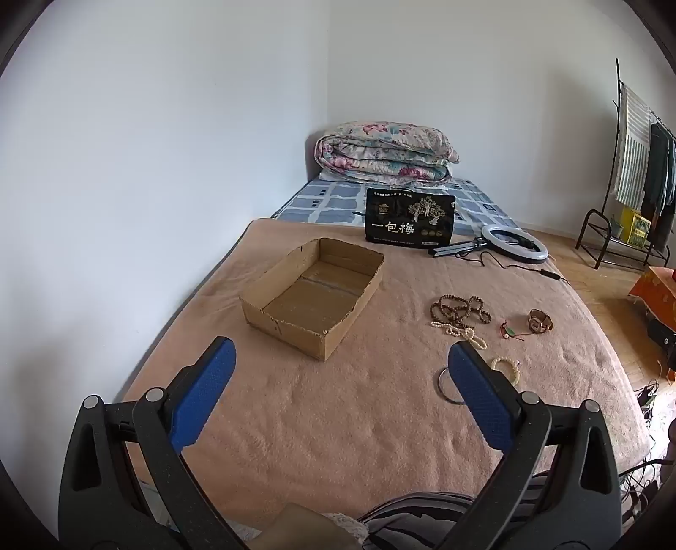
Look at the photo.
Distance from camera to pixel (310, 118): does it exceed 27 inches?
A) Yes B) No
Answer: A
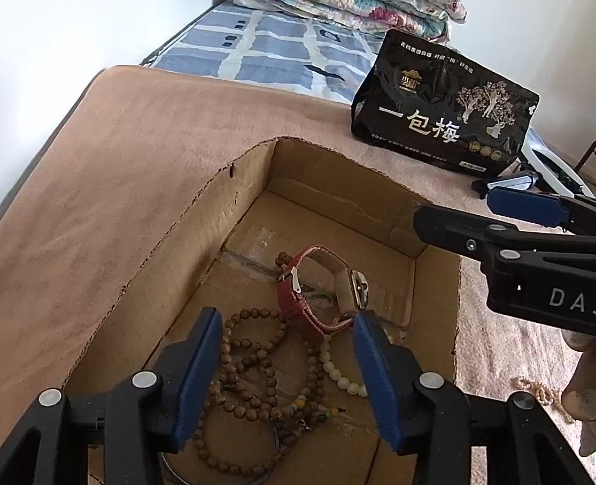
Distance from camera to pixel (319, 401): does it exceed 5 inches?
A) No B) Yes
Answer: B
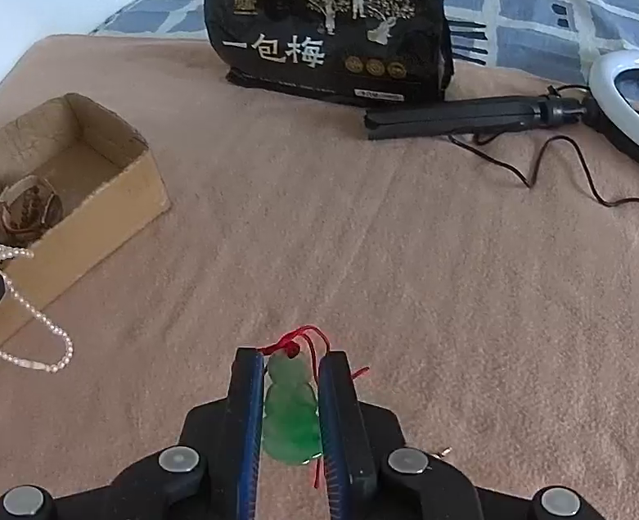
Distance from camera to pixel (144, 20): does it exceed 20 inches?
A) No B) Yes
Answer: B
